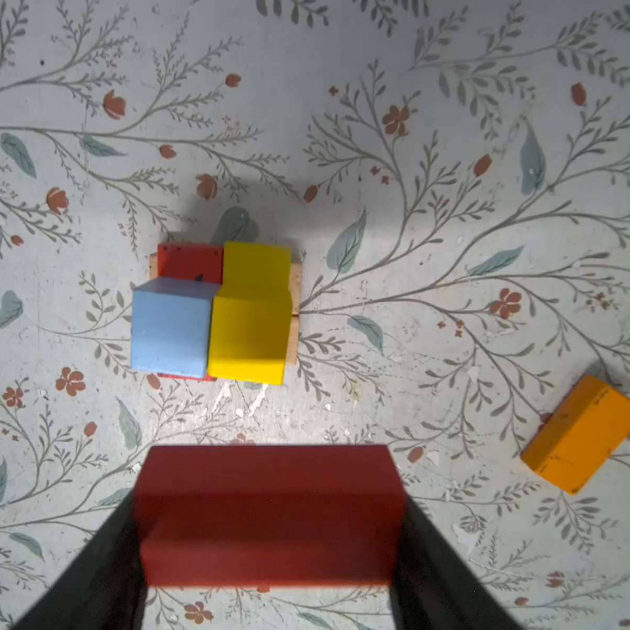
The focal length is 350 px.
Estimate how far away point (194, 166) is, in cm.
17.6
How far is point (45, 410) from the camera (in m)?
0.207
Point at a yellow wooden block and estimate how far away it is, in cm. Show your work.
Position in the image: (595, 418)
Edges: (547, 480), (617, 391)
Size in the image = sqrt((617 - 547)^2 + (480 - 391)^2) = 113 px
Actual size: about 5.7 cm
Depth = focal length * actual size / size in the image = 350 * 5.7 / 113 = 17.7 cm
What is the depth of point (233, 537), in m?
0.080
